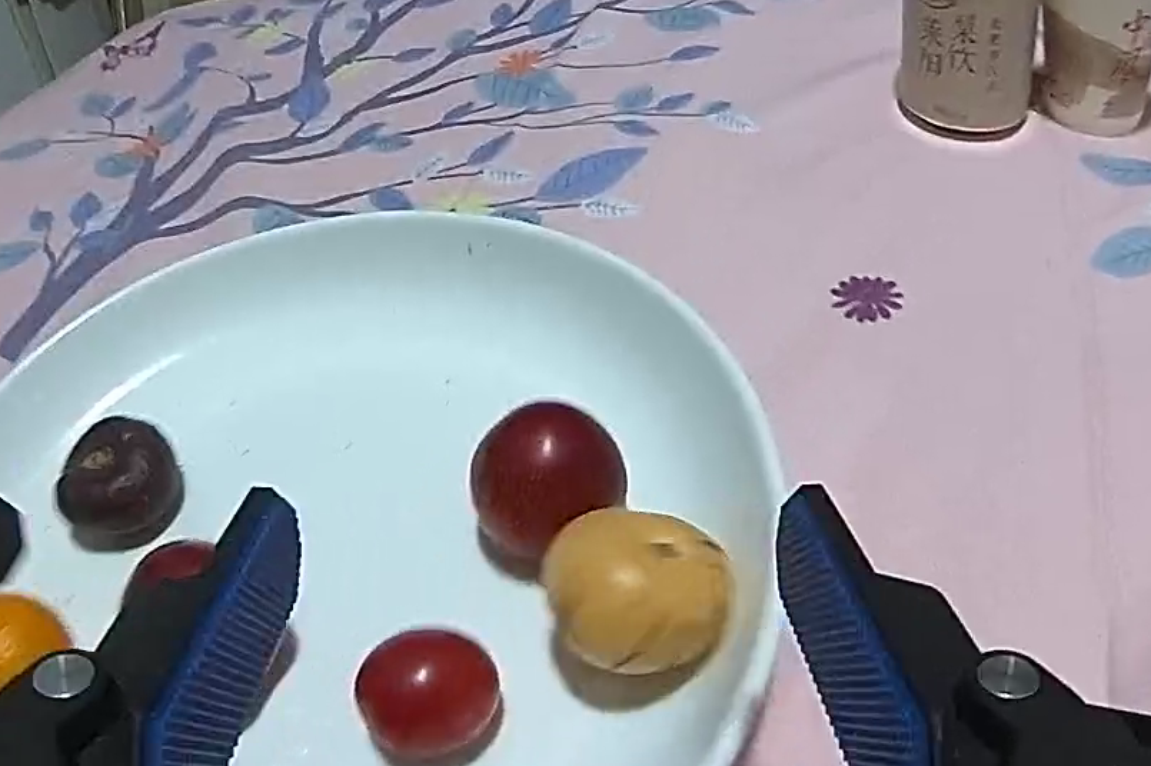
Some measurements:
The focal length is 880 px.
- Does the white oval plate located at <341, 363> appear somewhere other than left of the photo's centre? Return JSON.
- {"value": "no"}
- After the wrist spins the camera 360 degrees about its viewing axis, where does the white oval plate located at <341, 363> appear, right or left? Return JSON.
- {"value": "left"}
